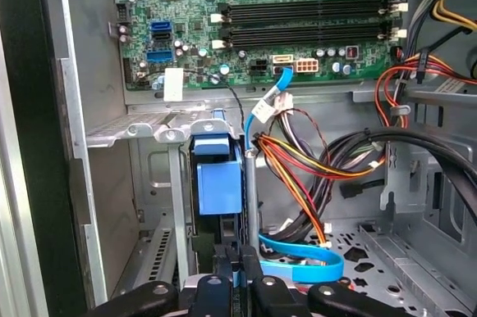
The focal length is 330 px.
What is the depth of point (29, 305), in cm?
15.7
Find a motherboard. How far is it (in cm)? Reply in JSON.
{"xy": [239, 7], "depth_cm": 27.4}
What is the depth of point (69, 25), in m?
0.137
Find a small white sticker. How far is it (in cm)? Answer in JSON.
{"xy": [173, 87], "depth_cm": 23.0}
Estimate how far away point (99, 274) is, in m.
0.157
